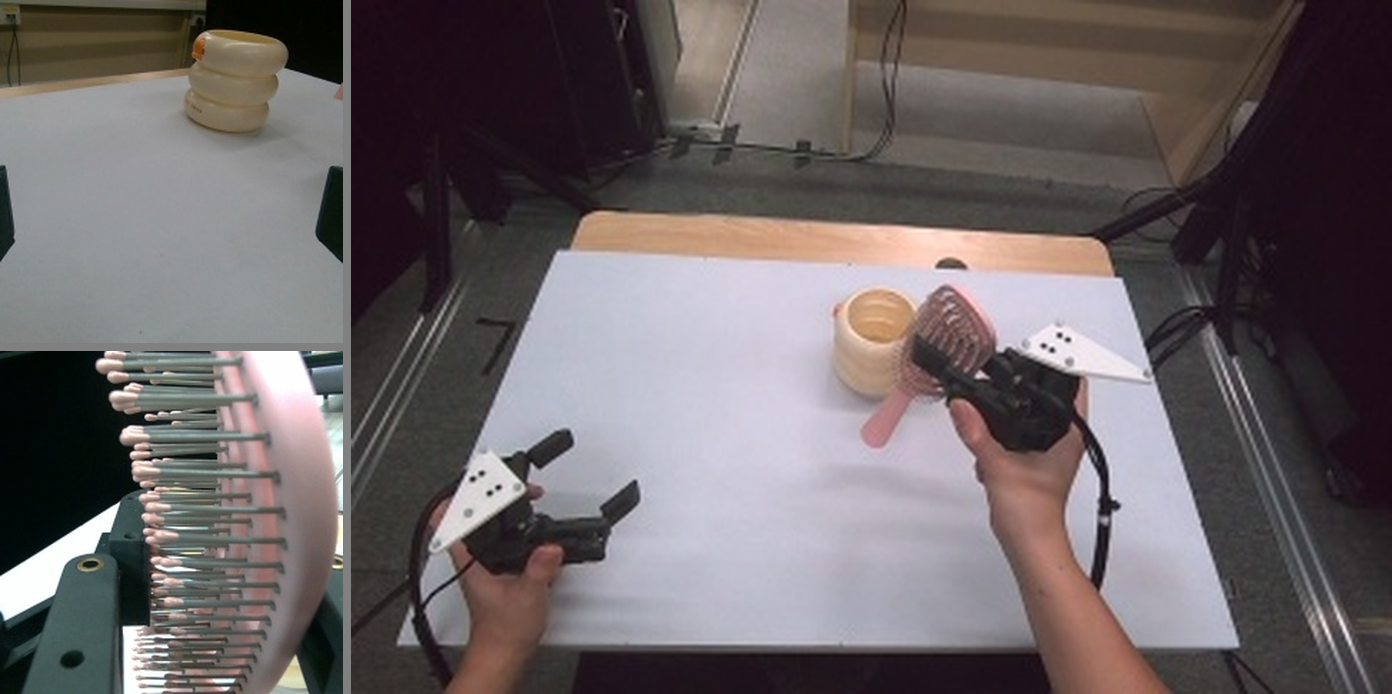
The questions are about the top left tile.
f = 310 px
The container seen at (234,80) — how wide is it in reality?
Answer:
Looks like 9.5 cm.
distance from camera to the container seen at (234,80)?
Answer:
Maybe 32.8 cm.
